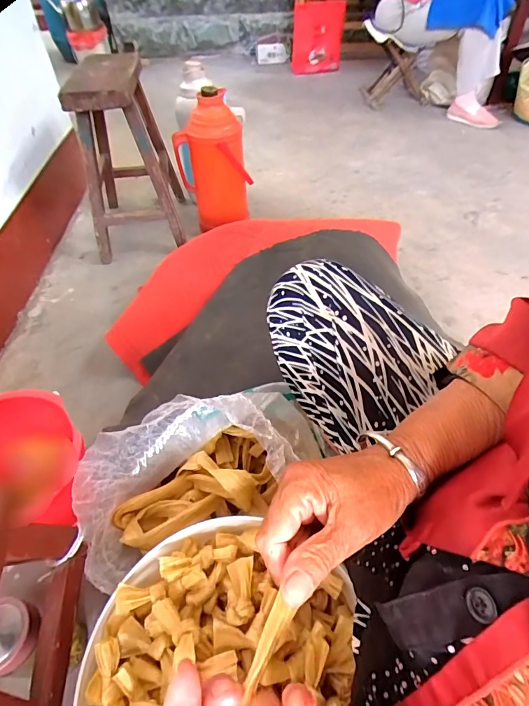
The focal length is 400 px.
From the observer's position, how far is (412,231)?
4.003 ft

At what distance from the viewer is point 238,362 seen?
2.169 ft

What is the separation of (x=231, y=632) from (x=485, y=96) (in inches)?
96.76

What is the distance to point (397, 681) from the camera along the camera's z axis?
0.796 feet

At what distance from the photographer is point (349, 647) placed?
354 millimetres

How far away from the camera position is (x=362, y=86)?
2229mm

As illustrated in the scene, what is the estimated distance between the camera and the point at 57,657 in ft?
1.25

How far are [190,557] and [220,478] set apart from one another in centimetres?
8.7

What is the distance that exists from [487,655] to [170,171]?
1372 millimetres

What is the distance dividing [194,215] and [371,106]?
4.540 ft

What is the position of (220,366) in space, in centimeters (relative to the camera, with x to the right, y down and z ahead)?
(-7.3, 2.3, 66.2)

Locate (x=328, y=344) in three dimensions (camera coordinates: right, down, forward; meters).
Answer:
(0.065, -0.009, 0.400)

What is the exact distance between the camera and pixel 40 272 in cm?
114.5

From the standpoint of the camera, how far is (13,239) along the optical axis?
1.01 m

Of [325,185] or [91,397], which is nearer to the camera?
[91,397]

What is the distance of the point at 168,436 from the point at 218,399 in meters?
0.10

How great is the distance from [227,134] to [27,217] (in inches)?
22.84

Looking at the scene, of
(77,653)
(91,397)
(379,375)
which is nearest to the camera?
(379,375)

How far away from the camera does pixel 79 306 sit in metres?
1.07

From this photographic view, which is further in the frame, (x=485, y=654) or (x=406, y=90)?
(x=406, y=90)

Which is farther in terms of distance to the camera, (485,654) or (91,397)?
(91,397)

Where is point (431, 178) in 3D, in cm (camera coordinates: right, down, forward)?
(63.1, -65.8, 149.8)

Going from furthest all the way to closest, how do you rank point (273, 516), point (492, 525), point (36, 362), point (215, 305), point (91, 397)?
point (36, 362) → point (91, 397) → point (215, 305) → point (273, 516) → point (492, 525)
